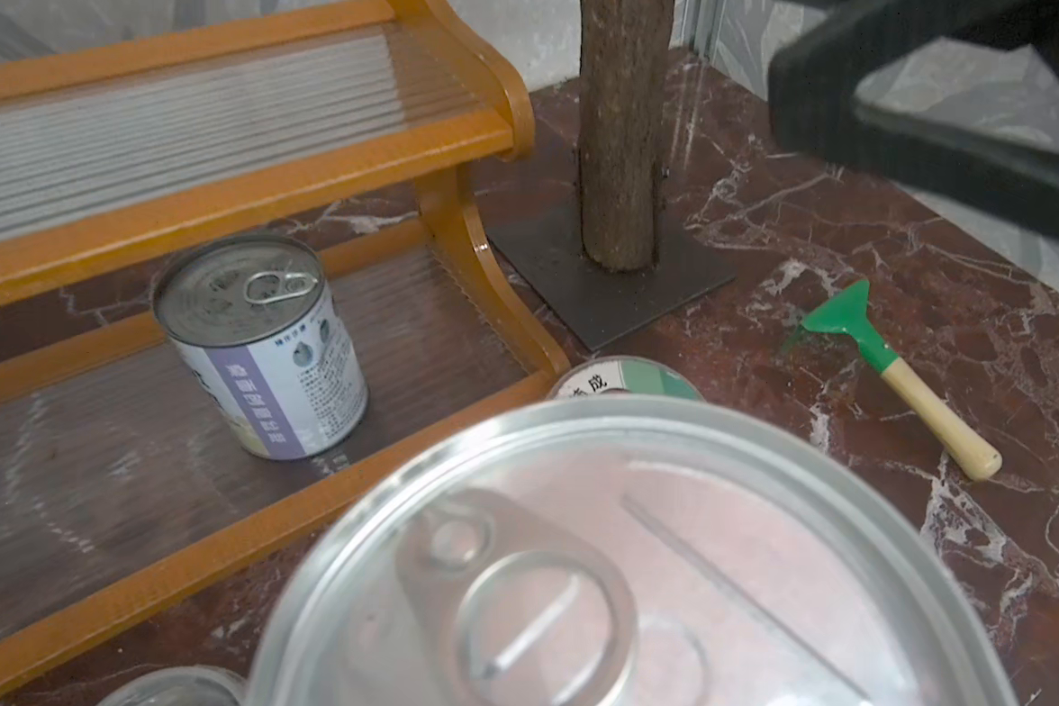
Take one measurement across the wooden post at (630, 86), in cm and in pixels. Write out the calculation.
Physical size ≈ 4.9 cm
Endpoints: (582, 86), (662, 87)
Size in pixels = sqrt((662 - 582)^2 + (87 - 86)^2) = 80 px
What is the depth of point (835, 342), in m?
0.45
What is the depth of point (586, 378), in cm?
29.4
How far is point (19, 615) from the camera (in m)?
0.29
